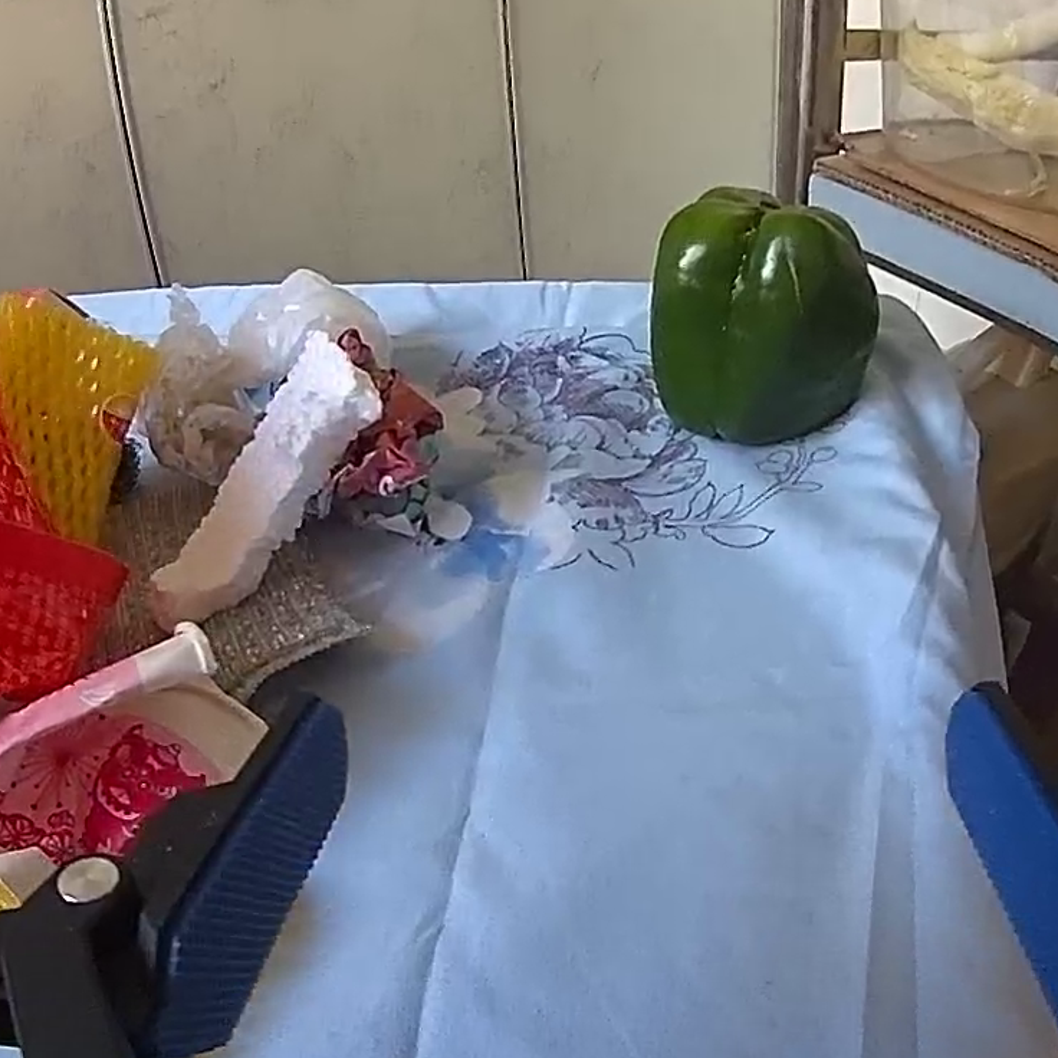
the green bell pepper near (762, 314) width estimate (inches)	3.1
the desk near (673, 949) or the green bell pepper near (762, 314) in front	desk
